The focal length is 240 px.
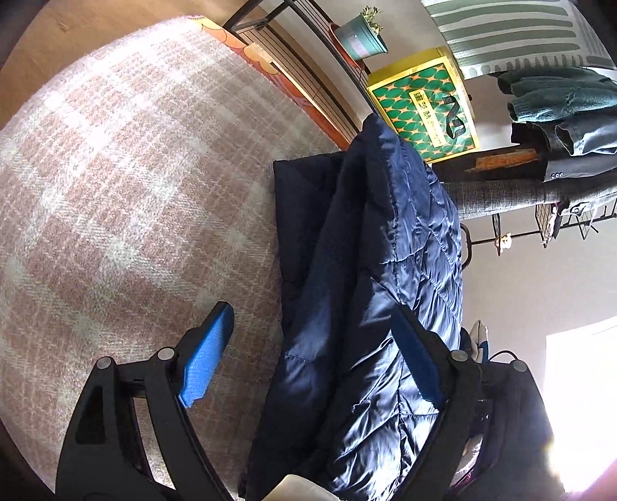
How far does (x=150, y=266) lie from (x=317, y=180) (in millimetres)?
127

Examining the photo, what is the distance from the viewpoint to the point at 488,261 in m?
1.208

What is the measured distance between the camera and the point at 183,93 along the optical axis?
12.1 centimetres

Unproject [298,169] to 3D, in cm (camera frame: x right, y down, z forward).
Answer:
(-0.8, -5.6, 16.9)

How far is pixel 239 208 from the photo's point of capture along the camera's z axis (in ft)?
0.469

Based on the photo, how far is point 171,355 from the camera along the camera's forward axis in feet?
0.225

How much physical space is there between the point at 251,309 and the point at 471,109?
808 millimetres

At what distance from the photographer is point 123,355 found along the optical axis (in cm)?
7.9

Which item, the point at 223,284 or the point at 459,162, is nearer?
the point at 223,284

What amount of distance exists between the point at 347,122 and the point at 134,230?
0.981 metres

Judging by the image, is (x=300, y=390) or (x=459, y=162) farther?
(x=459, y=162)

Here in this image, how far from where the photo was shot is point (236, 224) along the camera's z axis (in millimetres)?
139

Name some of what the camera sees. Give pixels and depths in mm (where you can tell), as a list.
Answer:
- potted plant (358, 34)
- green-and-yellow bag (424, 108): 525 mm
- navy quilted jacket (370, 292): 121 mm
- pink plaid blanket (115, 185): 89 mm
- black metal rack (292, 50): 680 mm

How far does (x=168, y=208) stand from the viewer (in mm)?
110

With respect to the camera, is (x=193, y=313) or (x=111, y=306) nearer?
(x=111, y=306)

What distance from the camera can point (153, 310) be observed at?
9.6cm

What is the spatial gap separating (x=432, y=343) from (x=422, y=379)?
15 mm

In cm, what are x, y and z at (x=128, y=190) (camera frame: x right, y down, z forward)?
(-9.3, -2.9, 9.5)
